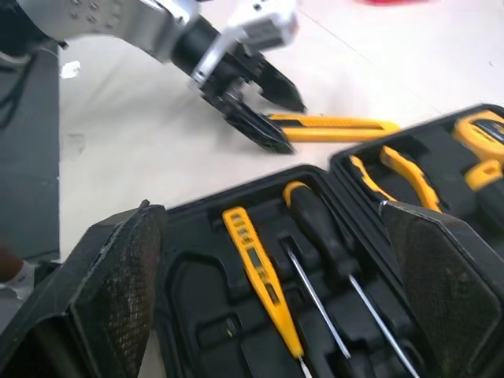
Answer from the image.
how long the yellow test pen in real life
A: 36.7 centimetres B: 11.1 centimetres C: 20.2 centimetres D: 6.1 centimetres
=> B
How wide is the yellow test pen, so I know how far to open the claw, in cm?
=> 1.6 centimetres
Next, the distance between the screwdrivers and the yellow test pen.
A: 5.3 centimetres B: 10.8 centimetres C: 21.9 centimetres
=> A
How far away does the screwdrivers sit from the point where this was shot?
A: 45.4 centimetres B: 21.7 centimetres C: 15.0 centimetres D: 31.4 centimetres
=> B
